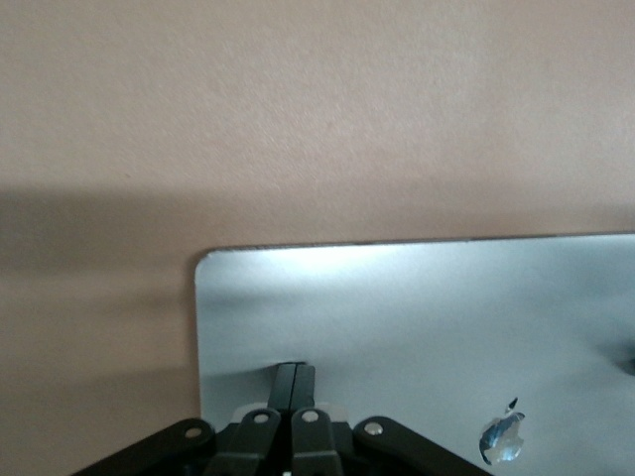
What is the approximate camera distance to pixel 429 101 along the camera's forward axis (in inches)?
6.61

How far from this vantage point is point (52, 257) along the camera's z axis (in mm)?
135

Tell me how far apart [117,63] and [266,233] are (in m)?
0.08

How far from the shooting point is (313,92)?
0.499ft

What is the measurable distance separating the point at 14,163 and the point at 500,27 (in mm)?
201

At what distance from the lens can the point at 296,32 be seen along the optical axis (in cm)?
14.6

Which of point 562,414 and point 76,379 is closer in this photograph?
point 76,379

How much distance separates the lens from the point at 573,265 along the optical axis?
20.5 cm

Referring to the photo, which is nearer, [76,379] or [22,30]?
[22,30]

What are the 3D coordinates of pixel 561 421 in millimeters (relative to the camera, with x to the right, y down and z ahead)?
(142, 106, 225)

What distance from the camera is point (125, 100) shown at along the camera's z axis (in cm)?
13.3

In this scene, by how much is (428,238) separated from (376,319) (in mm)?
45

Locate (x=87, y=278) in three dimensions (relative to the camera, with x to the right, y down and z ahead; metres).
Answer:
(-0.085, 0.013, 0.139)

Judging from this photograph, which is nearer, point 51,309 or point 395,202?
point 51,309

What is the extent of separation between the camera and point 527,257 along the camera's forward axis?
0.20m

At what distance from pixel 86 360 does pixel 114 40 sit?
0.380 feet

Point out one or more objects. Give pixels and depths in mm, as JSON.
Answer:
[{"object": "apple logo", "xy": [503, 438], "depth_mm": 213}, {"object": "lid", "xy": [446, 317], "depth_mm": 185}]

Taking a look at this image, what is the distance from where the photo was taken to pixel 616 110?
201mm
